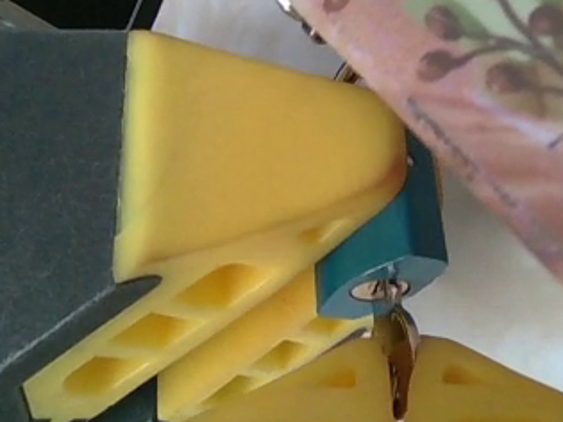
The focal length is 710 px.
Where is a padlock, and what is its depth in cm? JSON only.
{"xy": [383, 253], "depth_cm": 9.6}
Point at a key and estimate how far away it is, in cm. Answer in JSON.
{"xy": [397, 342], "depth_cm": 8.8}
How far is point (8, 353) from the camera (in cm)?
8.1
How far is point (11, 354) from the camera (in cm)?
8.1
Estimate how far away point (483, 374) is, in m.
0.08
